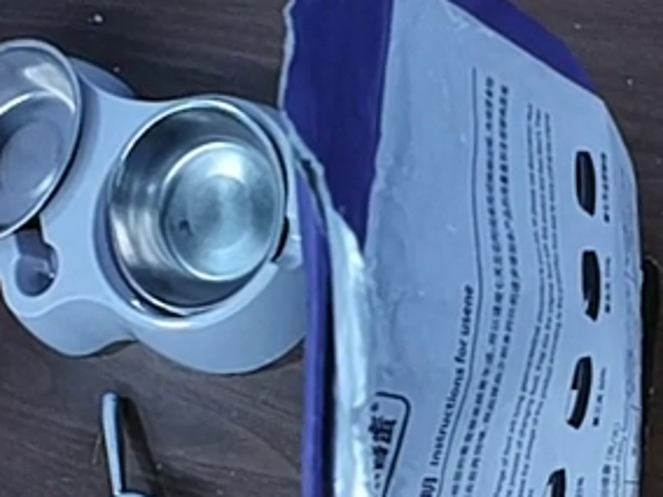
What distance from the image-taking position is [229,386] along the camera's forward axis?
445 millimetres

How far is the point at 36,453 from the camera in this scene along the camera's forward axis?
1.554ft

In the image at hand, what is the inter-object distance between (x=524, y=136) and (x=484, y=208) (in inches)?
1.09

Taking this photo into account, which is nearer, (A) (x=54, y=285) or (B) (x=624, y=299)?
(B) (x=624, y=299)

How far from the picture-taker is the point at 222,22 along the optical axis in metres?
0.521

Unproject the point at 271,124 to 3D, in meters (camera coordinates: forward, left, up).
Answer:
(0.422, 0.032, 0.066)

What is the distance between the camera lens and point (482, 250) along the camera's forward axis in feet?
0.546

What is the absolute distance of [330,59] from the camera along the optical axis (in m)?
0.132

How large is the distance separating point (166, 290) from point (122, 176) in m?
0.074

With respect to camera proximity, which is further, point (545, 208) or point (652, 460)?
point (652, 460)

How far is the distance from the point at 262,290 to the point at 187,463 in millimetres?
119

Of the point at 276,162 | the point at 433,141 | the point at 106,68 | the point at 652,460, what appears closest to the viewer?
the point at 433,141

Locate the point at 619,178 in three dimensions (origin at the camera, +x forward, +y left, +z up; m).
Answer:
(0.220, -0.084, 0.020)

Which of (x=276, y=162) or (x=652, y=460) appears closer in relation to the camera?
(x=652, y=460)

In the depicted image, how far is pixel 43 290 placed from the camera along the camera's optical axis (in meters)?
0.457

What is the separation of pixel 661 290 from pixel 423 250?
27.6 cm

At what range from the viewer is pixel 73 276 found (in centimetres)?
43.8

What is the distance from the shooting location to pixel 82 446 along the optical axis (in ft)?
1.522

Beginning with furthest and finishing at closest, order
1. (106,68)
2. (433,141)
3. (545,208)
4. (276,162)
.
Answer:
(106,68)
(276,162)
(545,208)
(433,141)

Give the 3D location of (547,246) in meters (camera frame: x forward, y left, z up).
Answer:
(0.183, -0.051, 0.000)

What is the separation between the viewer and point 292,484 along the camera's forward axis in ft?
1.370

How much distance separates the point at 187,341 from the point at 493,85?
11.09 inches

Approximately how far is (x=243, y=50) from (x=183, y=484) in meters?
0.276
